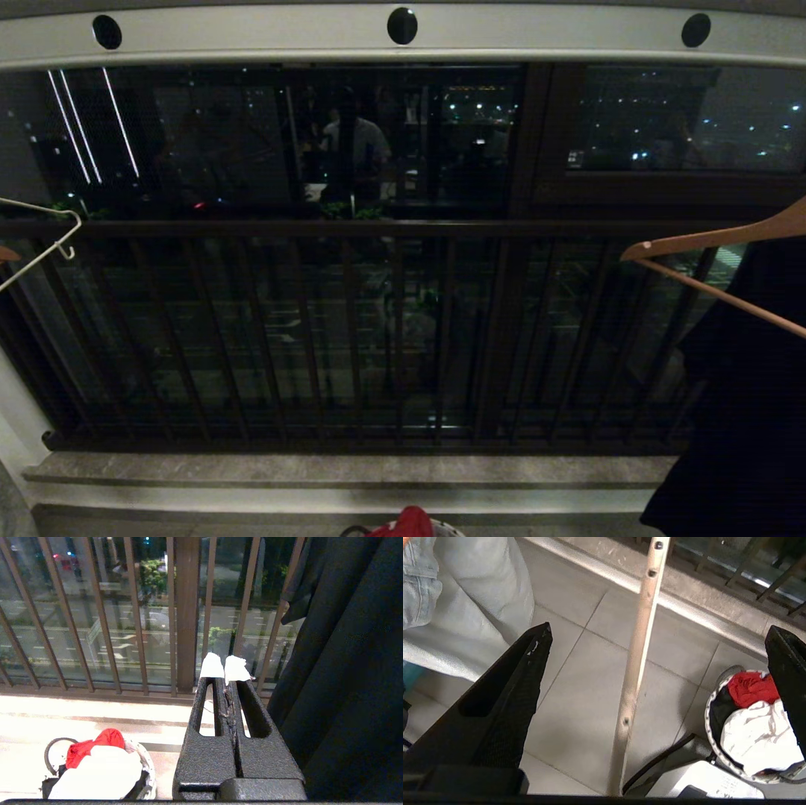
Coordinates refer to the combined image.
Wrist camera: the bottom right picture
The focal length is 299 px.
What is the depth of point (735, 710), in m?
1.008
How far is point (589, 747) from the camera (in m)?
1.308
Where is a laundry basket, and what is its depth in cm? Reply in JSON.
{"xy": [712, 725], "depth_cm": 99.7}
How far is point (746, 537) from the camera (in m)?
0.875
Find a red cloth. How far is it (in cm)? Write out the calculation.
Position in the image: (751, 688)
Opposite edges: (749, 670), (754, 702)
Size in pixels = √((754 - 749)² + (702 - 670)²) = 32 px
Actual size ≈ 11.2 cm
Distance = focal length · actual size / size in pixels = 299 · 11.2 / 32 = 104.6 cm
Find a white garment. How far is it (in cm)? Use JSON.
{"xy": [760, 743], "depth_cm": 90.2}
